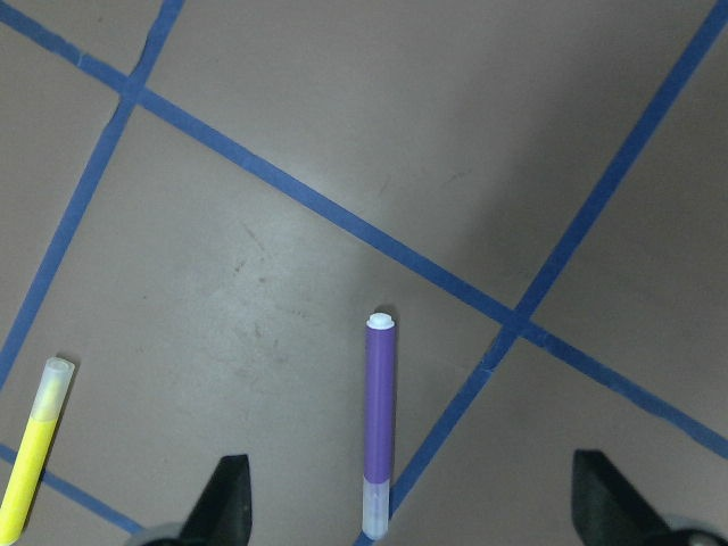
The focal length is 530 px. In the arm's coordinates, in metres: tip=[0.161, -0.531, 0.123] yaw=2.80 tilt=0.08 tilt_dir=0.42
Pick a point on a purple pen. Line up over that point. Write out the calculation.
Purple pen: pixel (378, 425)
Where the gripper would land: (405, 335)
Gap right in the picture ≈ -0.016 m
Gap up in the picture ≈ -0.051 m
Picture right, in the arm's axes = (cos(yaw), sin(yaw)) = (cos(2.80), sin(2.80)) = (-0.942, 0.335)
Picture up, in the arm's axes = (-sin(yaw), cos(yaw)) = (-0.335, -0.942)
Move = gap right × picture right + gap up × picture up = -0.016 × (-0.942, 0.335) + (-0.051) × (-0.335, -0.942) = (0.032, 0.043) m
Goal = tip + move = (0.161, -0.531) + (0.032, 0.043) = (0.193, -0.488) m
Distance to move = √(0.032² + 0.043²) = 0.054 m
Lined up to begin with (within 0.02 m)? 0.054 ≥ 0.02, so no
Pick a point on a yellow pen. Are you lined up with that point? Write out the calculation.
Yellow pen: pixel (34, 455)
Where the gripper would land: (405, 335)
Gap right in the picture ≈ -0.225 m
Gap up in the picture ≈ -0.074 m
Picture right, in the arm's axes = (cos(yaw), sin(yaw)) = (cos(2.80), sin(2.80)) = (-0.942, 0.335)
Picture up, in the arm's axes = (-sin(yaw), cos(yaw)) = (-0.335, -0.942)
Move = gap right × picture right + gap up × picture up = -0.225 × (-0.942, 0.335) + (-0.074) × (-0.335, -0.942) = (0.237, -0.006) m
Goal = tip + move = (0.161, -0.531) + (0.237, -0.006) = (0.398, -0.537) m
Distance to move = √(0.237² + (-0.006)²) = 0.237 m
Lined up (within 0.02 m)? 0.237 ≥ 0.02, so no
